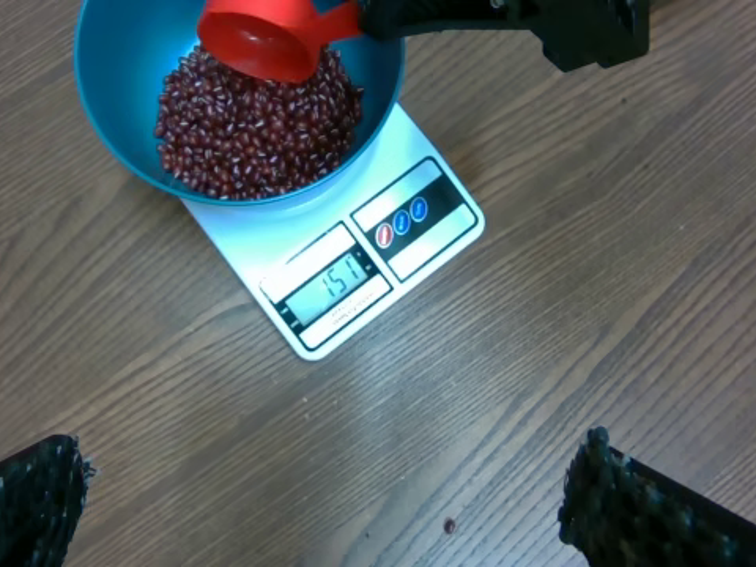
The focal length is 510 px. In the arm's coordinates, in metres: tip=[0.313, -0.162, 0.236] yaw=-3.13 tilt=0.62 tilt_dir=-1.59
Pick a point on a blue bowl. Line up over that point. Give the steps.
Blue bowl: pixel (118, 111)
Spot straight below the gripper: (325, 395)
Offset right in the image ≈ -0.116 m
Offset up in the image ≈ 0.156 m
Image right, in the arm's axes = (cos(yaw), sin(yaw)) = (cos(-3.13), sin(-3.13)) = (-1.000, -0.012)
Image up, in the arm's axes = (-sin(yaw), cos(yaw)) = (0.012, -1.000)
Move = offset right × image right + offset up × image up = -0.116 × (-1.000, -0.012) + 0.156 × (0.012, -1.000) = (0.118, -0.155) m
Goal = tip + move = (0.313, -0.162) + (0.118, -0.155) = (0.431, -0.317) m
Distance to move = √(0.118² + (-0.155)²) = 0.195 m
Lined up to begin with (within 0.02 m)? 0.195 ≥ 0.02, so no
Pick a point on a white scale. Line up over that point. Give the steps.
White scale: pixel (348, 276)
Spot straight below the gripper: (325, 395)
Offset right in the image ≈ 0.014 m
Offset up in the image ≈ 0.076 m
Image right, in the arm's axes = (cos(yaw), sin(yaw)) = (cos(-3.13), sin(-3.13)) = (-1.000, -0.012)
Image up, in the arm's axes = (-sin(yaw), cos(yaw)) = (0.012, -1.000)
Move = offset right × image right + offset up × image up = 0.014 × (-1.000, -0.012) + 0.076 × (0.012, -1.000) = (-0.013, -0.076) m
Goal = tip + move = (0.313, -0.162) + (-0.013, -0.076) = (0.300, -0.238) m
Distance to move = √((-0.013)² + (-0.076)²) = 0.077 m
Lined up to begin with (within 0.02 m)? 0.077 ≥ 0.02, so no
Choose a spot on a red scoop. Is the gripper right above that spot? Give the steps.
Red scoop: pixel (260, 41)
Spot straight below the gripper: (325, 395)
Offset right in the image ≈ -0.036 m
Offset up in the image ≈ 0.180 m
Image right, in the arm's axes = (cos(yaw), sin(yaw)) = (cos(-3.13), sin(-3.13)) = (-1.000, -0.012)
Image up, in the arm's axes = (-sin(yaw), cos(yaw)) = (0.012, -1.000)
Move = offset right × image right + offset up × image up = -0.036 × (-1.000, -0.012) + 0.180 × (0.012, -1.000) = (0.038, -0.180) m
Goal = tip + move = (0.313, -0.162) + (0.038, -0.180) = (0.351, -0.342) m
Distance to move = √(0.038² + (-0.180)²) = 0.184 m
Lined up (within 0.02 m)? 0.184 ≥ 0.02, so no
